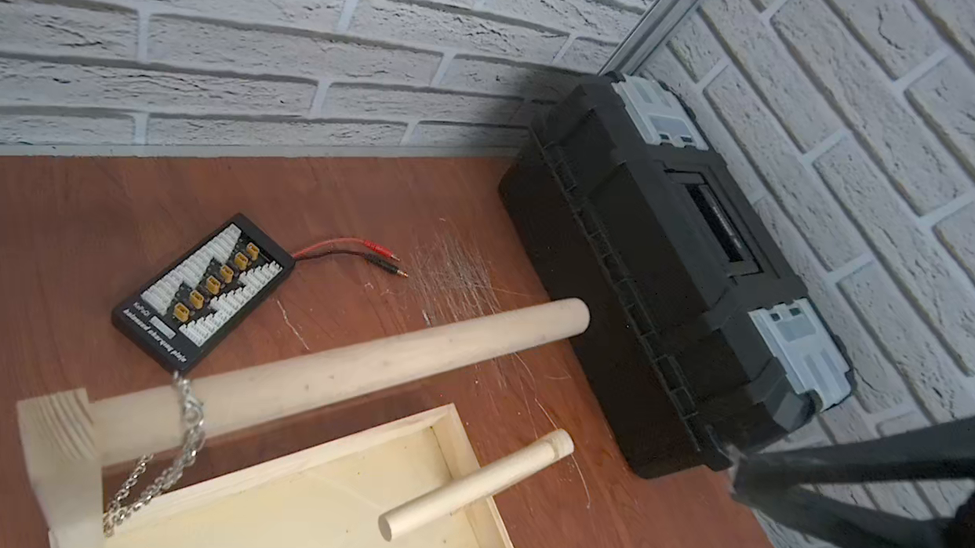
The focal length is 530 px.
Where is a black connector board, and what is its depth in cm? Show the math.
Pixel: (195, 300)
Endpoints: (143, 348), (263, 233)
Size in the image = √((263 - 143)² + (348 - 233)²) = 166 px
Real size ≈ 14.1 cm
Depth = focal length × real size / size in the image = 530 × 14.1 / 166 = 45.0 cm
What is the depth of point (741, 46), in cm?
62.7
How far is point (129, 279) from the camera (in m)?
0.43
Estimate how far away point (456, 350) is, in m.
0.22
